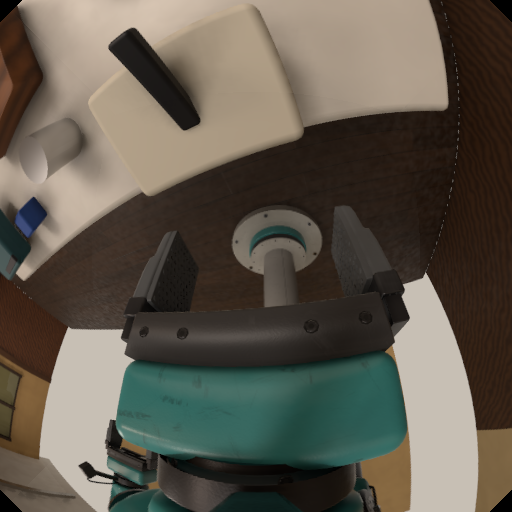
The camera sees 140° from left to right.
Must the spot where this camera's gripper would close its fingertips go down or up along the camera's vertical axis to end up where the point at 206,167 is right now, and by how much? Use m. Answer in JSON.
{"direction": "up", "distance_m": 0.050}

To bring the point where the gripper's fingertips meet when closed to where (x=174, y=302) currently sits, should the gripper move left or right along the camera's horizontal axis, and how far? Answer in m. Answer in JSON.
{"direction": "left", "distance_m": 0.047}

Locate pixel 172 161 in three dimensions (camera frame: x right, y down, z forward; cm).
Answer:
(-5.7, -6.4, 12.5)

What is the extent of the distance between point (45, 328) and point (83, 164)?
4.884m

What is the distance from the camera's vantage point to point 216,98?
0.096m

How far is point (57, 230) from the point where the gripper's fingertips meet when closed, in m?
0.371

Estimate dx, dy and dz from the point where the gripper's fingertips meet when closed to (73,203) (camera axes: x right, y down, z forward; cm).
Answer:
(-26.5, -6.6, 8.3)

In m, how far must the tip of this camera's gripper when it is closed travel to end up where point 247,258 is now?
1.183

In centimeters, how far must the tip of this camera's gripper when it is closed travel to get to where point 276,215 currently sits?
96.8

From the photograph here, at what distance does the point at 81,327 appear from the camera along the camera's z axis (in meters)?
2.859

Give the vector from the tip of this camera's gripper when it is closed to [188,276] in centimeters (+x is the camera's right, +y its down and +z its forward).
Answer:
(-4.6, 2.3, 0.1)

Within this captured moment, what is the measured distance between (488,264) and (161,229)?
6.555ft

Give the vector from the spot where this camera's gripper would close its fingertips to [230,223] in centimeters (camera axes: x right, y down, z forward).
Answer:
(-14.6, -17.5, 104.0)

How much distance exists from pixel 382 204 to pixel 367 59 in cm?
113.4

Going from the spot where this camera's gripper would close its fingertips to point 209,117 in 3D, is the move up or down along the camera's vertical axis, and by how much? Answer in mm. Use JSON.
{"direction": "up", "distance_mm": 74}

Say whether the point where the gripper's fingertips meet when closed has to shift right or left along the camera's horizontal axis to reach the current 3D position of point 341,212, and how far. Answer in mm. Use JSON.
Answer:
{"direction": "right", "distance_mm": 45}

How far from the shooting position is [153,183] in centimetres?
13.6

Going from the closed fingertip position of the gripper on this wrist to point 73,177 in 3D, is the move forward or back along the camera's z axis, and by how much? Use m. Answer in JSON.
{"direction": "forward", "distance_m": 0.054}

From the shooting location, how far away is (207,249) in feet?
4.341

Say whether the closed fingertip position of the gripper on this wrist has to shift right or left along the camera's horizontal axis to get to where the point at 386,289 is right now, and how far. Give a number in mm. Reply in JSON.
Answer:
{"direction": "right", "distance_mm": 48}
